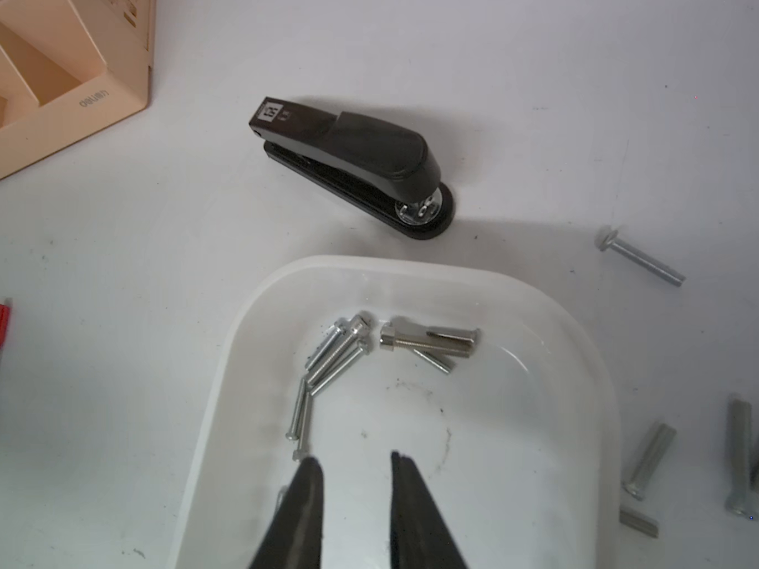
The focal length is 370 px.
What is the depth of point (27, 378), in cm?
31.0
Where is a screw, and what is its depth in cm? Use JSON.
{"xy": [609, 235], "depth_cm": 19.5}
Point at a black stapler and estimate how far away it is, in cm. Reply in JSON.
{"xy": [369, 159], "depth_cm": 19.0}
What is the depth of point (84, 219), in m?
0.343
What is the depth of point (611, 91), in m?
0.216
